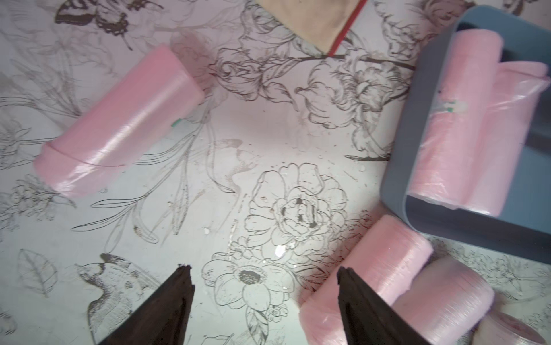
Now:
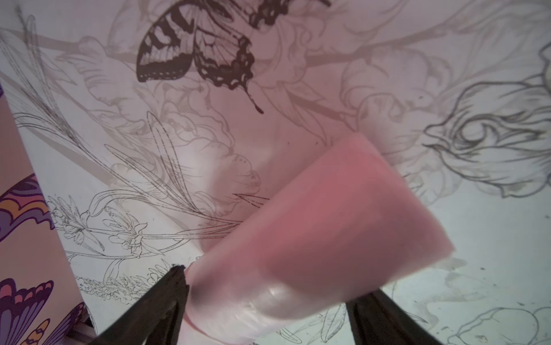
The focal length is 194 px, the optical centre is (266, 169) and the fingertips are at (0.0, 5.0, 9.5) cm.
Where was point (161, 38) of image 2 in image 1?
[76, 4]
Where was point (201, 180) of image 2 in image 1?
[87, 90]
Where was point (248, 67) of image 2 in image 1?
[125, 26]
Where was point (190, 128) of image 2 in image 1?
[85, 54]
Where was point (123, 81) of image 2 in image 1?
[42, 20]
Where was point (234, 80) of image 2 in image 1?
[117, 31]
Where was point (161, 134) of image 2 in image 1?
[63, 56]
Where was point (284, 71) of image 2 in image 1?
[143, 31]
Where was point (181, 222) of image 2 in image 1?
[64, 125]
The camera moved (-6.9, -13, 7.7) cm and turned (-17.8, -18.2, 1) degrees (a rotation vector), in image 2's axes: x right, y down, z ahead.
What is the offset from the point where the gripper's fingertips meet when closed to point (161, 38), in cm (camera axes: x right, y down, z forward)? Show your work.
Match in image 1: (76, 4)
Lens distortion: small, but non-square pixels can throw off triangulation
Depth by eye ≈ 8.8 cm
Right of the camera ≈ -4.8 cm
Down from the camera ≈ -5.6 cm
Offset = (right, down, depth) - fingertips = (-4.8, -5.6, 8.8) - (0.0, 5.0, 9.5) = (-4.8, -10.6, -0.7) cm
If I closed now, would that point be between the fingertips? no
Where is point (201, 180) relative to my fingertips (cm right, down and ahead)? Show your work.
Match in image 1: (87, 90)
Lens distortion: small
Corrected for the turn = (87, 90) rotated by (17.8, 18.2, -1) degrees = (157, 38)
Shift in y = 38 - 180 = -142 px
Pixels from centre = 38 - 169 = -131 px
Depth = (focal length · move down - pixels from centre · move ahead) / shift = (194 · (-13) - (-131) · 7.7) / (-142) = (-2522 - (-1008.7)) / (-142) = -1513.3 / (-142) = 10.7 cm
Right of the camera = (x - centre x) · depth / focal length = (201 - 266) · 10.7 / 194 = -3.6 cm
Down from the camera = (y - centre y) · depth / focal length = (180 - 169) · 10.7 / 194 = 0.6 cm
Offset = (right, down, depth) - fingertips = (-3.6, 0.6, 10.7) - (0.0, 5.0, 9.5) = (-3.6, -4.4, 1.2) cm
If I closed now, would that point be between the fingertips? no
